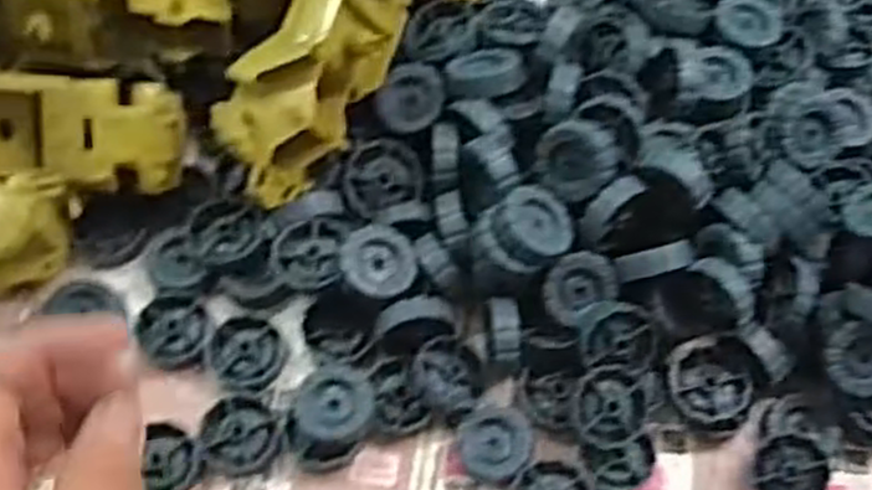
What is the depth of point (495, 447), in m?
0.457
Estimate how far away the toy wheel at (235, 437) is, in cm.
46.3
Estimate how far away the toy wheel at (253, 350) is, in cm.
48.0
